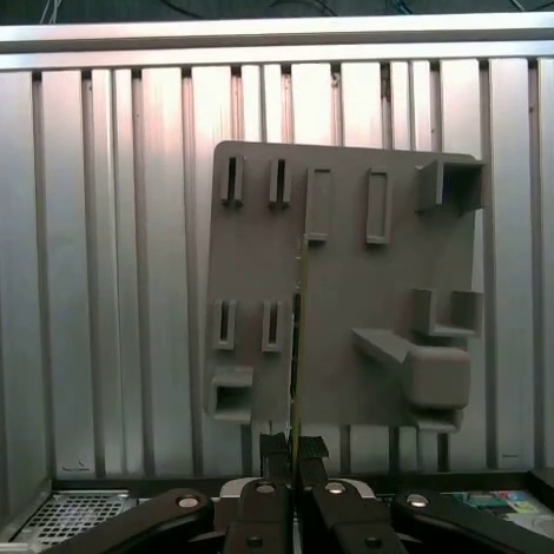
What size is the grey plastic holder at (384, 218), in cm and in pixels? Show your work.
True size ≈ 21.7 cm
Opposite edges: (339, 424), (351, 148)
Size in pixels = √((351 − 339)² + (424 − 148)²) = 276 px
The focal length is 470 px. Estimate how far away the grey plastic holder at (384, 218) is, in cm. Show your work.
Distance from the camera = focal length × true size / size in pixels = 470 × 21.7 / 276 = 37.0 cm
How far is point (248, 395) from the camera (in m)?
0.36
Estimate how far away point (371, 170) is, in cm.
35.2
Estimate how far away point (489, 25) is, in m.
0.37
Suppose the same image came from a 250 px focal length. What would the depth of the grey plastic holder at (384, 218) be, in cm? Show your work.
Distance from the camera = focal length × true size / size in pixels = 250 × 21.7 / 276 = 19.7 cm
